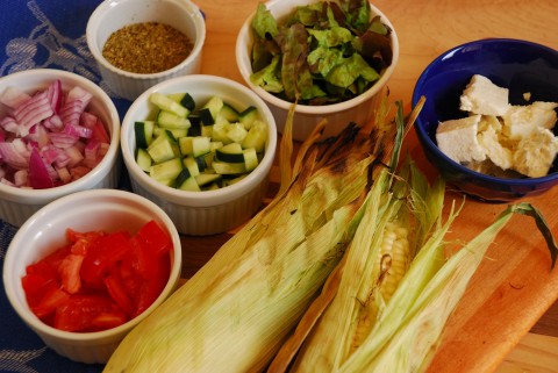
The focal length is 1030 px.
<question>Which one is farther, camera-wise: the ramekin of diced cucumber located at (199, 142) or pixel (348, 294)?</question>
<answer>the ramekin of diced cucumber located at (199, 142)</answer>
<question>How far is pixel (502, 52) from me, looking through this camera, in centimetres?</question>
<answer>61.9 cm</answer>
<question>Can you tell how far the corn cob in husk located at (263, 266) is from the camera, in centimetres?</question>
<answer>52.2 cm</answer>
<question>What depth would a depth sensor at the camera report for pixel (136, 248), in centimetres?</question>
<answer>55.1 cm</answer>
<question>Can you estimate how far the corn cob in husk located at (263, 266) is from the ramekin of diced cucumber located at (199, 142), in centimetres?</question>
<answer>10.4 cm</answer>
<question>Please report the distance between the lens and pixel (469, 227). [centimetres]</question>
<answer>59.7 cm</answer>
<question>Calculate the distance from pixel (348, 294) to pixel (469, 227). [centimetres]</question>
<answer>11.8 cm</answer>
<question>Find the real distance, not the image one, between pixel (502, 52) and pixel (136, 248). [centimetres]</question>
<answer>24.9 cm</answer>
